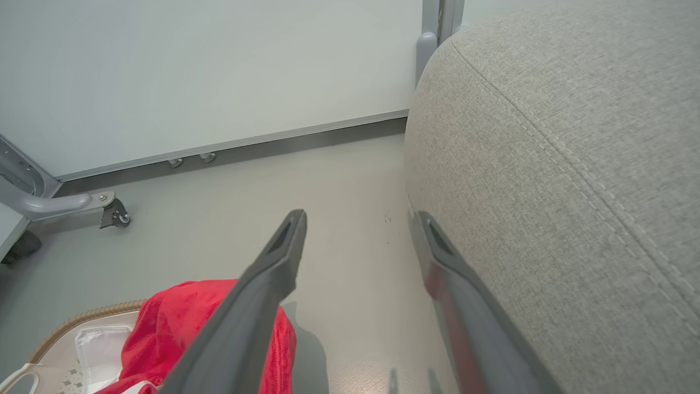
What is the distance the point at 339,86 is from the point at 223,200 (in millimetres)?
391

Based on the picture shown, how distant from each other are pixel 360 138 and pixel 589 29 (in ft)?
1.896

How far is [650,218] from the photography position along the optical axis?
11.5cm

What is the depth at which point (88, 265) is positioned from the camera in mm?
598

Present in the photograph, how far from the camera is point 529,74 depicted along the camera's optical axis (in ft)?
0.627

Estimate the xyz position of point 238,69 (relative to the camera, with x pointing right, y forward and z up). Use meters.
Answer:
(-0.236, 0.550, 0.306)

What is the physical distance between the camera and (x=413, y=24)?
51.7 cm

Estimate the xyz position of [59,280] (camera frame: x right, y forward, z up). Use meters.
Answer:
(-0.677, 0.581, -0.147)

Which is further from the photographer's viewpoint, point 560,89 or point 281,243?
point 560,89

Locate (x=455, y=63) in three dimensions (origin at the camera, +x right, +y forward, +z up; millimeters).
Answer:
(100, 258, 149)

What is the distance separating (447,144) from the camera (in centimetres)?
24.3

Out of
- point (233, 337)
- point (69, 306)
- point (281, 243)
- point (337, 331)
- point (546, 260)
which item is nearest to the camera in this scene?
point (233, 337)

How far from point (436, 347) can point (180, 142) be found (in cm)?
72.7

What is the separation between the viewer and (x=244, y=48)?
0.520 m

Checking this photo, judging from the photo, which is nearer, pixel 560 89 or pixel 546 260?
pixel 546 260

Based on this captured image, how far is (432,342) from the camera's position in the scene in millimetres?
410

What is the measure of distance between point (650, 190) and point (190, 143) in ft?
2.608

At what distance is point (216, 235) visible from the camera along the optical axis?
1.972ft

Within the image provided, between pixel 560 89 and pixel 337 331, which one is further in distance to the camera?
pixel 337 331

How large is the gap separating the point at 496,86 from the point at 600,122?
0.082 m

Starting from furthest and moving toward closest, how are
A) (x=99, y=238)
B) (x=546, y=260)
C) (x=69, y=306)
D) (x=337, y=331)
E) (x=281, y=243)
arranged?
(x=99, y=238) > (x=69, y=306) > (x=337, y=331) > (x=546, y=260) > (x=281, y=243)

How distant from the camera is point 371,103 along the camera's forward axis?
634 mm

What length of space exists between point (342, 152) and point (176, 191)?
0.458 meters
